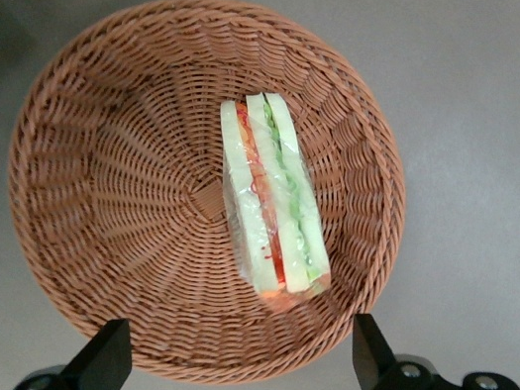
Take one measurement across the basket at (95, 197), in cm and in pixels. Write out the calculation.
Physical size: about 28.9 cm
Edge pixels: (9, 191), (404, 191)
Size in the image = 404 - 9 = 395 px
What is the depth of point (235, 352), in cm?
32.0
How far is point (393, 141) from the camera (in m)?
0.265
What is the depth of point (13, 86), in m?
0.317
